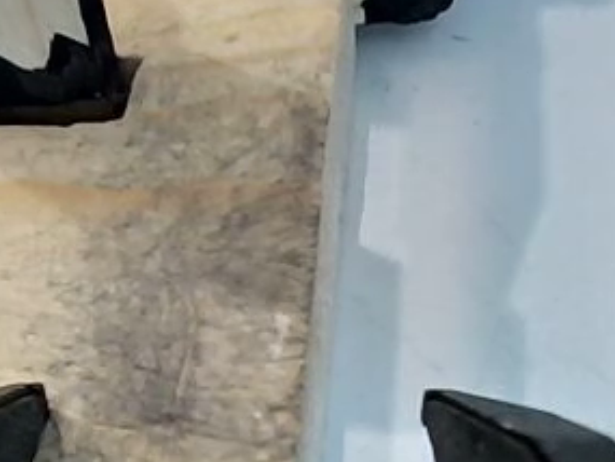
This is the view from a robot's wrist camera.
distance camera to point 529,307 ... 0.133 m
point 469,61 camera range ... 0.170 m
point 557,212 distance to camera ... 0.145 m
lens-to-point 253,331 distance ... 0.095 m
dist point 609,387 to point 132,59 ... 0.106 m
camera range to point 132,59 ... 0.128 m
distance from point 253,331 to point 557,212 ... 0.079 m
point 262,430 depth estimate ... 0.087 m
